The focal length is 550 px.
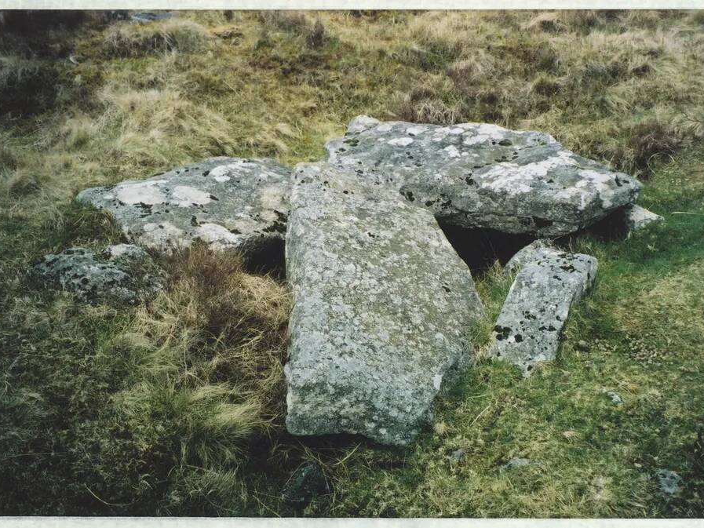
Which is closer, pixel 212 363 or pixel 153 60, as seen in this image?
pixel 212 363

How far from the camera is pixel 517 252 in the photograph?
546 cm

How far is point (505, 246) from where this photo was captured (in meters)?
5.87

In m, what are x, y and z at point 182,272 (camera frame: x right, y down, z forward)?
(-1.51, 0.08, 4.90)

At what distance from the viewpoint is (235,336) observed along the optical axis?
4.43 m

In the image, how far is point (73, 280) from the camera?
454 cm

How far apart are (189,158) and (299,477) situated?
5565 millimetres

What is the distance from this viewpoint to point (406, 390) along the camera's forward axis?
3.75m

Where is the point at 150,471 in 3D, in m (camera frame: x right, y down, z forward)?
(-1.26, 1.30, 3.45)

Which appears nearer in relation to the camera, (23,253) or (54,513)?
(54,513)

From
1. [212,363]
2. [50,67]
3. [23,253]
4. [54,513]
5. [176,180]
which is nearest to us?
[54,513]

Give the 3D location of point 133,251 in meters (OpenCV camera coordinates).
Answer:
(-2.00, -0.11, 5.03)

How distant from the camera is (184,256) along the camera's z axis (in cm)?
511

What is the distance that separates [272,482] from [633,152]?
21.3 feet

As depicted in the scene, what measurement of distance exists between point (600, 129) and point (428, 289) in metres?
5.18

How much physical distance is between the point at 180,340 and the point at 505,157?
4128 mm

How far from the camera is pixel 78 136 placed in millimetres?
7843

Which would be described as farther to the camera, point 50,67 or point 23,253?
point 50,67

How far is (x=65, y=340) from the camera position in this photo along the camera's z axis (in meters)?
4.09

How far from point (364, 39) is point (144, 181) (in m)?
6.17

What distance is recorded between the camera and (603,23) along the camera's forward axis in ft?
35.1

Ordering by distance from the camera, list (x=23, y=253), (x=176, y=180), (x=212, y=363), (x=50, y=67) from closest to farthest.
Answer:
(x=212, y=363)
(x=23, y=253)
(x=176, y=180)
(x=50, y=67)

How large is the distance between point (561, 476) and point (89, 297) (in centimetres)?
376
